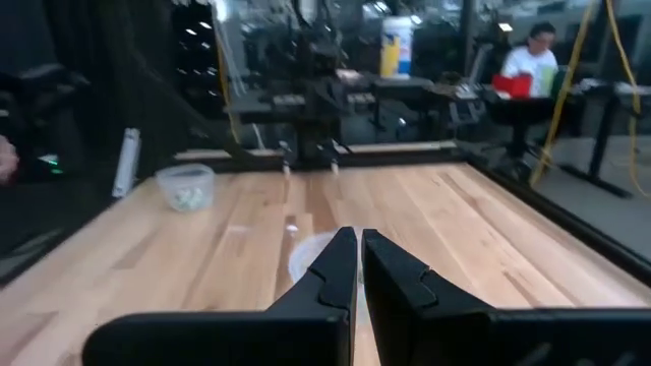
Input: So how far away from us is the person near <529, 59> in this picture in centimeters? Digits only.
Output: 249.5
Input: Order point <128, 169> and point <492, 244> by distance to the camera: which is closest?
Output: point <492, 244>
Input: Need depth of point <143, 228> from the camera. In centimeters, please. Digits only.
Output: 50.3
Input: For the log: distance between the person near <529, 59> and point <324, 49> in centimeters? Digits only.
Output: 258.5
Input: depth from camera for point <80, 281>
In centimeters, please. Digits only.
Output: 38.4
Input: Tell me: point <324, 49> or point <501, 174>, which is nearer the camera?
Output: point <324, 49>
